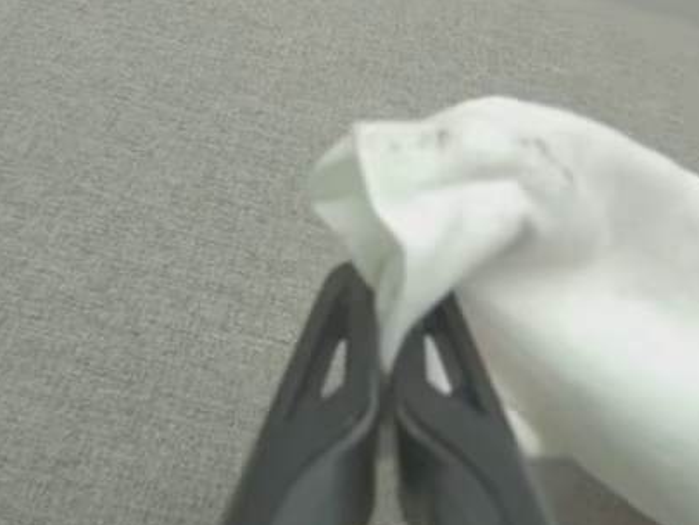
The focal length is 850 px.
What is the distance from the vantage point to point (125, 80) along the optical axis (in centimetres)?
27.5

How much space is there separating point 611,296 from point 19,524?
12.9cm

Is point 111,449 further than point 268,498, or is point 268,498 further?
point 111,449

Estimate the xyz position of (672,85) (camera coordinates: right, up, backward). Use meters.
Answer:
(0.137, 0.076, -0.357)

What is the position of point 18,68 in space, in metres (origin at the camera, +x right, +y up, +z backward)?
(-0.107, 0.063, -0.269)

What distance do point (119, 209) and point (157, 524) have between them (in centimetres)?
9.2

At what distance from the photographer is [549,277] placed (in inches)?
4.07

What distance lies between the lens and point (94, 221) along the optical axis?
0.228 metres

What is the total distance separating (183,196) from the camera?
0.241m

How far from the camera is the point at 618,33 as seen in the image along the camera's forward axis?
39.1cm

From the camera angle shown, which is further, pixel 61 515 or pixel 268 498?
pixel 61 515

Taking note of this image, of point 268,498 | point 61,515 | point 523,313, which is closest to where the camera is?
point 268,498

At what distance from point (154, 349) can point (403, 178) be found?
13.4cm

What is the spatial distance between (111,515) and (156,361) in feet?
0.127

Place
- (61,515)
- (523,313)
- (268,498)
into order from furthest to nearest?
(61,515) → (523,313) → (268,498)

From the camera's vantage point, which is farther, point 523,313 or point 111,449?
point 111,449

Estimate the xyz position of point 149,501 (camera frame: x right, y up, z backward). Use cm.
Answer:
(-4.3, -5.1, -18.1)

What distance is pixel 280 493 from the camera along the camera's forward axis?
2.75 inches

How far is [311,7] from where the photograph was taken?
13.22 inches

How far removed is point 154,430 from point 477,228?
0.416ft

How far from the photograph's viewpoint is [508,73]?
0.328 metres

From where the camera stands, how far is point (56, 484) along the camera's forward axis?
7.06 inches

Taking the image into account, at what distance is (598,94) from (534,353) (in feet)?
0.834
